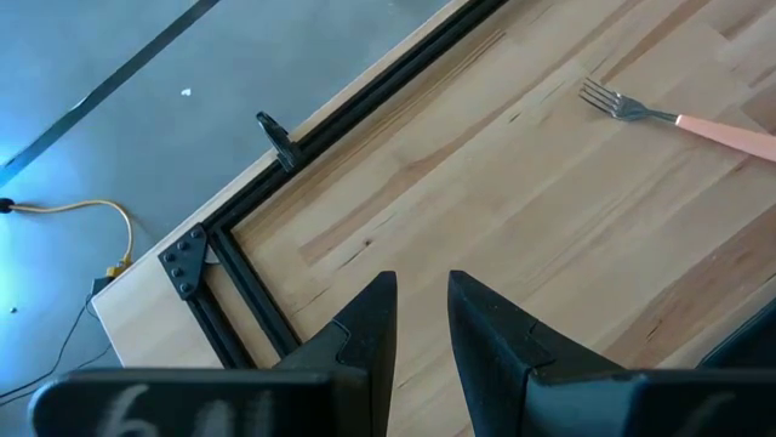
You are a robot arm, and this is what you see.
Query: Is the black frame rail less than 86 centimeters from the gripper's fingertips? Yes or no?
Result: Yes.
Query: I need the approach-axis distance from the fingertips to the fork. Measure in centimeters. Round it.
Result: The gripper's remaining advance to be level with the fork is 30 centimeters.
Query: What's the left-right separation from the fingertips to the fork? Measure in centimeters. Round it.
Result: The horizontal offset in the image from the tool tip to the fork is 22 centimeters to the right.
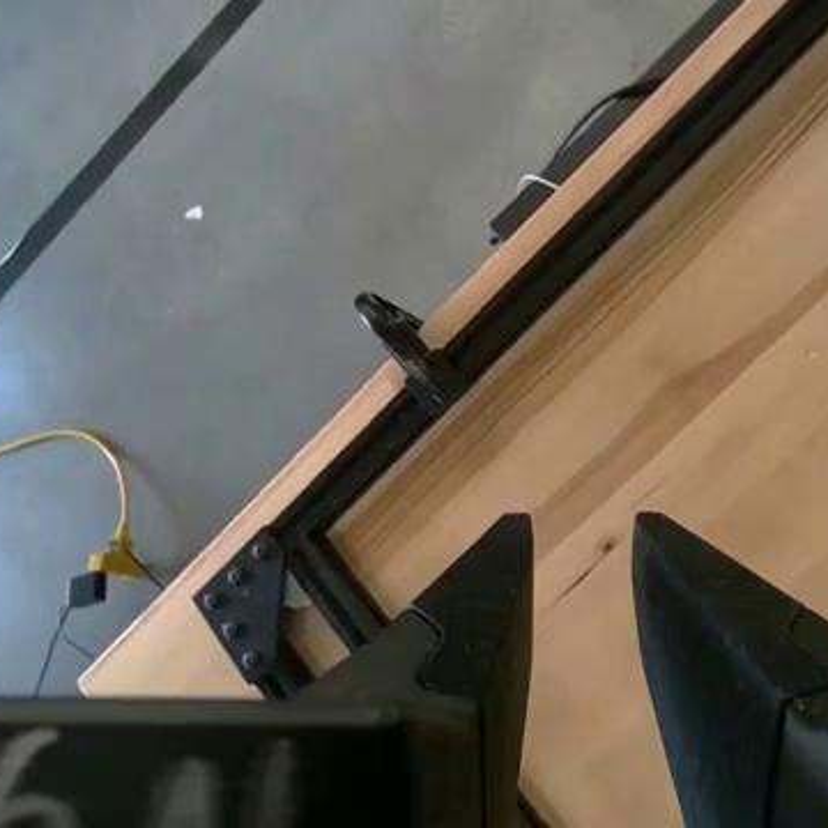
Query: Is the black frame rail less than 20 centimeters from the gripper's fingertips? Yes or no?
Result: No.
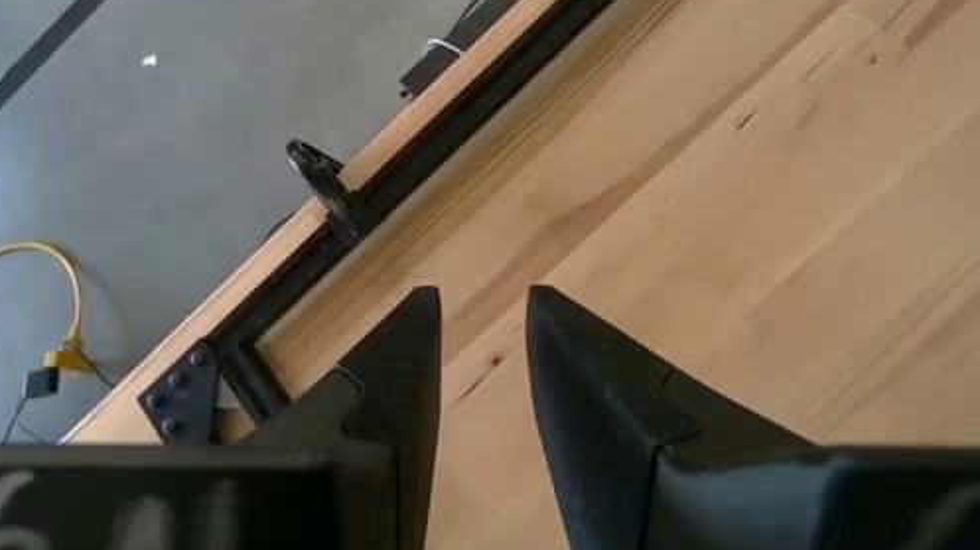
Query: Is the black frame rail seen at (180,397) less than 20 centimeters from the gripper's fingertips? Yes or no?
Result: No.
